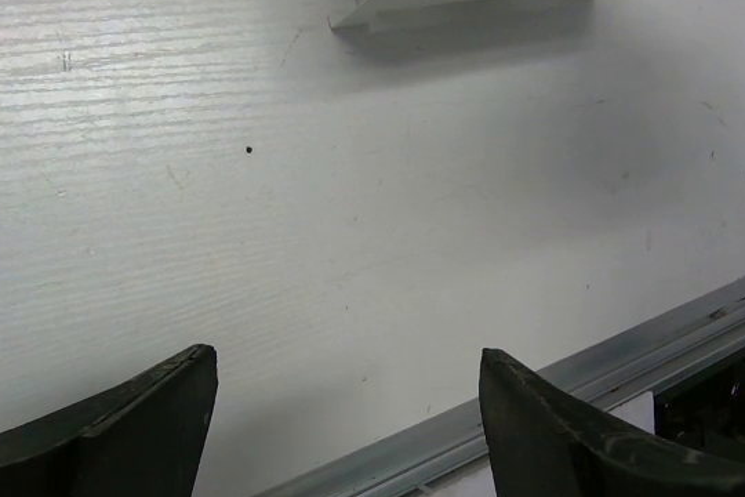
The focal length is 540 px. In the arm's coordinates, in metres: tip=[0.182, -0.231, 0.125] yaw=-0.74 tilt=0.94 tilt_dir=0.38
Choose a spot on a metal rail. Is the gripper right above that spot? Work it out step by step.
Metal rail: pixel (646, 359)
Where the gripper would land: (228, 319)
Error right in the image ~ 0.308 m
Error up in the image ~ -0.048 m
Image right, in the arm's axes = (cos(yaw), sin(yaw)) = (cos(-0.74), sin(-0.74)) = (0.738, -0.674)
Image up, in the arm's axes = (-sin(yaw), cos(yaw)) = (0.674, 0.738)
Move = error right * image right + error up * image up = 0.308 * (0.738, -0.674) + (-0.048) * (0.674, 0.738) = (0.195, -0.243) m
Goal = tip + move = (0.182, -0.231) + (0.195, -0.243) = (0.377, -0.474) m
Distance to move = sqrt(0.195**2 + (-0.243)**2) = 0.312 m
Lined up (within 0.02 m)? 0.312 >= 0.02, so no
